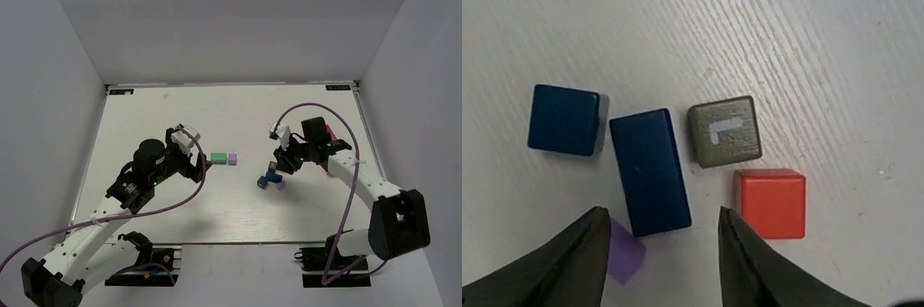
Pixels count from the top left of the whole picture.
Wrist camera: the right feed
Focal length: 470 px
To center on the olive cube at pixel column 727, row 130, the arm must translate right.
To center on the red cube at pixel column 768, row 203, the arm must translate right.
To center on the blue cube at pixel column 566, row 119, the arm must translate left.
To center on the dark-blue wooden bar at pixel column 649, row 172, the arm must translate left.
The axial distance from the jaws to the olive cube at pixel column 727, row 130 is 6.5 cm.
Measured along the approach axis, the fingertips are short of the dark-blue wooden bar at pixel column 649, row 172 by 6.1 cm.
